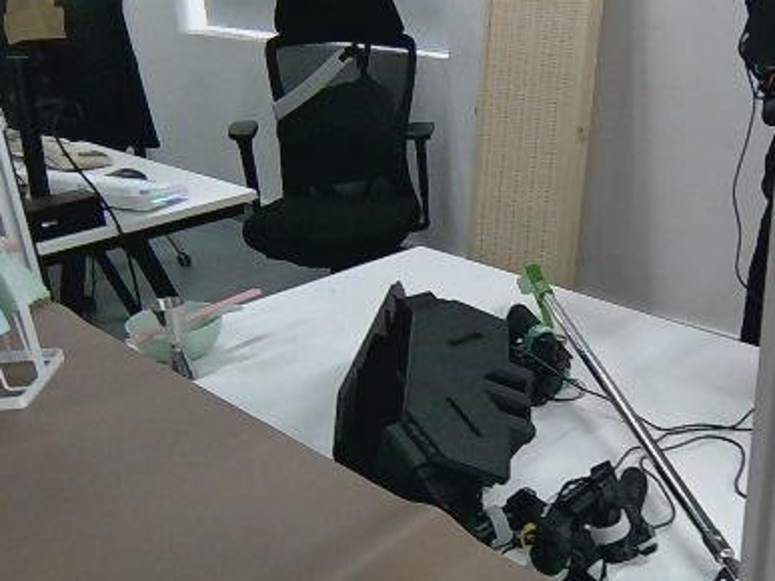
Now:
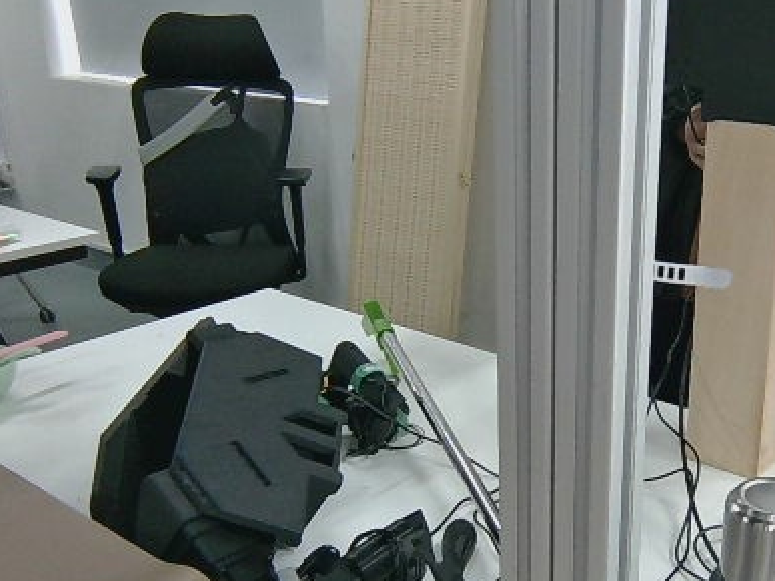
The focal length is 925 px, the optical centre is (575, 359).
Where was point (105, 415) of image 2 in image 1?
[307, 367]
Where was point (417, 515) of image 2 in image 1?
[607, 465]
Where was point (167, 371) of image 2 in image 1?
[375, 333]
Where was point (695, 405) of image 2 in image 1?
out of view
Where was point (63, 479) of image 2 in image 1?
[281, 424]
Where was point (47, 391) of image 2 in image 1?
[246, 343]
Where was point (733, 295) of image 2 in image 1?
out of view
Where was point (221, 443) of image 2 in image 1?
[438, 400]
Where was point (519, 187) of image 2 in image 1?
out of view
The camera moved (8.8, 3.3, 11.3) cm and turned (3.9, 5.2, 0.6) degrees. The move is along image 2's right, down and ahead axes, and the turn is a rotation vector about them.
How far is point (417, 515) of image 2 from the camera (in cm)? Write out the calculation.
Match in image 1: (607, 465)
Lens distortion: small
With the camera's turn undone = (607, 465) rotated by (-3.9, -5.2, -0.6) degrees = (524, 530)
Disparity in x = 524 - 417 = 107 px
Pixels from centre = 524 - 575 = -51 px
Depth = (focal length × move right - pixels from centre × move ahead) / disparity = (925 × 8.8 - (-51) × 11.3) / 107 = (8140 - (-576.3)) / 107 = 8716.3 / 107 = 81.5 cm
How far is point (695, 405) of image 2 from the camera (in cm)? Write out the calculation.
Match in image 1: out of view, so can't triangulate
Depth by eye ≈ 107.3 cm
